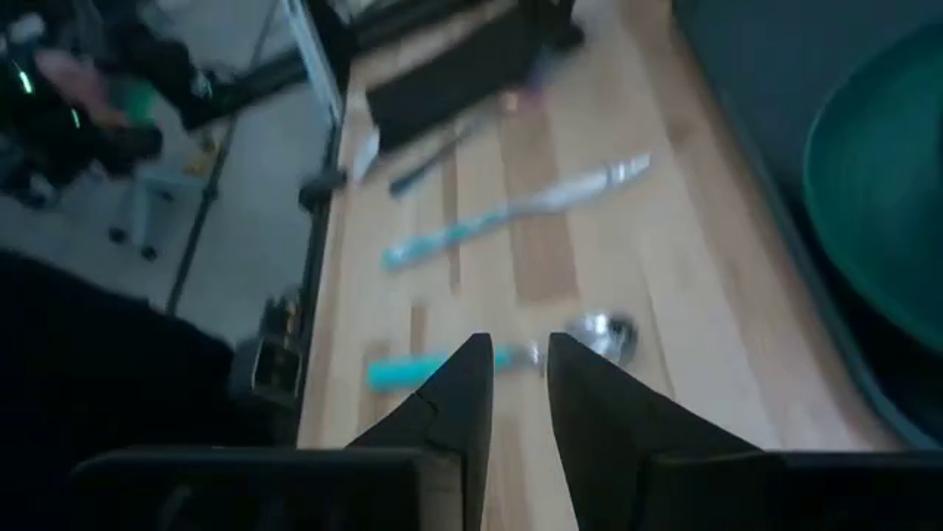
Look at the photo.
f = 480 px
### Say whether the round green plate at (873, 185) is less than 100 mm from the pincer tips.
No

